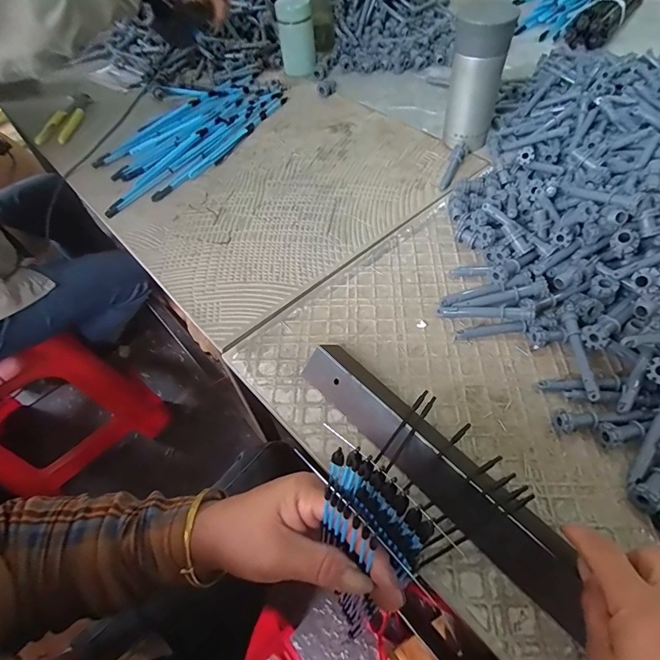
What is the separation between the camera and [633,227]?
0.400 meters

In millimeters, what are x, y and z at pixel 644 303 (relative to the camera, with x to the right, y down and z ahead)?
(286, -24, 363)

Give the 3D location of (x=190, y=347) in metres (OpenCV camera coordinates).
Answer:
(-0.401, 0.051, 1.186)

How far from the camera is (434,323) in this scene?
16.89 inches

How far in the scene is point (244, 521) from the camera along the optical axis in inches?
10.25

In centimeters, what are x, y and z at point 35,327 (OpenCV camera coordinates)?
(-57.1, -0.6, 80.9)

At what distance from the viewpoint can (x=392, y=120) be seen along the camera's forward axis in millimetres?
676

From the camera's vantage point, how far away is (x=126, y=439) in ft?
3.816

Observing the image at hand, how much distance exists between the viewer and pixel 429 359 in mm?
405

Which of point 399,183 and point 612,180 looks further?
point 399,183

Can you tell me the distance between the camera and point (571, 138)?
555mm

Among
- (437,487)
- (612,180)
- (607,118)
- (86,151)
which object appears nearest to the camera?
(437,487)

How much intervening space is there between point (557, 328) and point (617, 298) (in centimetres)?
7.2

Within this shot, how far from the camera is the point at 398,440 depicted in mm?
334

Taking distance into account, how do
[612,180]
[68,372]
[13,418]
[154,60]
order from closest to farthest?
1. [612,180]
2. [154,60]
3. [68,372]
4. [13,418]

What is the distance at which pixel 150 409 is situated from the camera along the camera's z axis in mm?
1173

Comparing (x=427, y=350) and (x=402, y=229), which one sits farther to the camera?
(x=402, y=229)

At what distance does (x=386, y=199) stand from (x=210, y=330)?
296 millimetres

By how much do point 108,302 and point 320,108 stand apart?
1.918 feet

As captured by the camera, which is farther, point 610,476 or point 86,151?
point 86,151

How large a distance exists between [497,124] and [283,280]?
17.05 inches

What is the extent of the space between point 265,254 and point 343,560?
1.184ft

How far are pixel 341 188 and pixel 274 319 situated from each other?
0.789 feet
